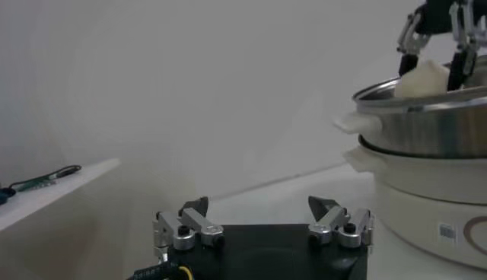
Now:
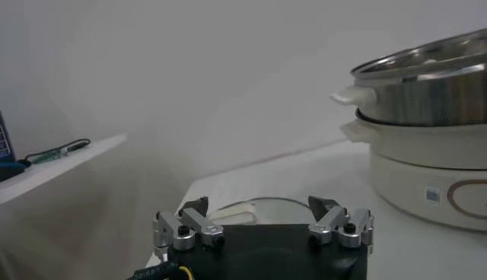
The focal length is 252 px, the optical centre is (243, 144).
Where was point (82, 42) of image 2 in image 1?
[77, 67]
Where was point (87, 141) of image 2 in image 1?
[78, 167]
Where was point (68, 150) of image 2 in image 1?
[57, 176]
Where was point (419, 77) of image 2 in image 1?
[426, 108]
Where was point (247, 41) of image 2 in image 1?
[244, 66]
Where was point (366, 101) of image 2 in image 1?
[370, 130]
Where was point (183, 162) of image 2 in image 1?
[177, 188]
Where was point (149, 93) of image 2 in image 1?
[144, 118]
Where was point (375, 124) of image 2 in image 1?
[380, 153]
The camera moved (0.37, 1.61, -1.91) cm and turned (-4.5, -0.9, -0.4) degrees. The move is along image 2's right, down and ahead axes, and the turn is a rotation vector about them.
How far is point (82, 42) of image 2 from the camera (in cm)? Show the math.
In image 1: (77, 67)
Lens distortion: small
Without the rotation = (77, 67) rotated by (4.5, 0.9, 0.4) degrees = (79, 45)
Shift in x = 79 - 82 = -3 px, too small to triangulate
Depth: about 69.5 cm
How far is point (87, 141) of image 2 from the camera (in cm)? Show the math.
In image 1: (78, 167)
Lens distortion: small
Without the rotation = (78, 167) rotated by (4.5, 0.9, 0.4) degrees = (84, 146)
Shift in y = 146 - 141 = 5 px, too small to triangulate
Depth: about 62.5 cm
